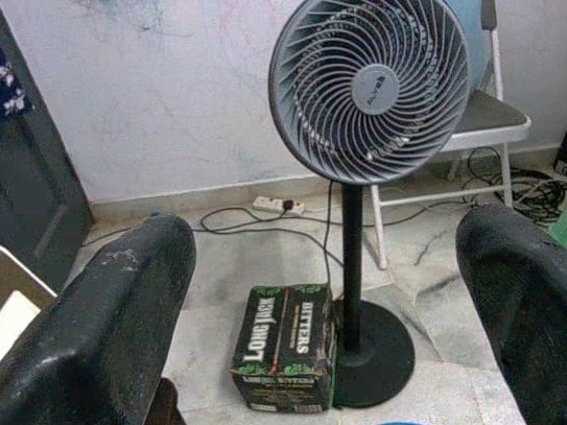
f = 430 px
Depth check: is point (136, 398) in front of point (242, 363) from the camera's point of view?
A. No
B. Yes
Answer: B. Yes
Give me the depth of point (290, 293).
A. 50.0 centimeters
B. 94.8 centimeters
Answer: B. 94.8 centimeters
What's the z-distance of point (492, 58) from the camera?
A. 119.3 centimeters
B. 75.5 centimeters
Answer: A. 119.3 centimeters
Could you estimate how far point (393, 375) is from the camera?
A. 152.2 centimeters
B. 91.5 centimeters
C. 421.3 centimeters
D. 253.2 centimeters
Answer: B. 91.5 centimeters
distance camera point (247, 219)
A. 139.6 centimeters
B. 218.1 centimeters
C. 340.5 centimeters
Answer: A. 139.6 centimeters
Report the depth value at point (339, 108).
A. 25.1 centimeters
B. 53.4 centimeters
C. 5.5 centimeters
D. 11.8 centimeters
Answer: B. 53.4 centimeters
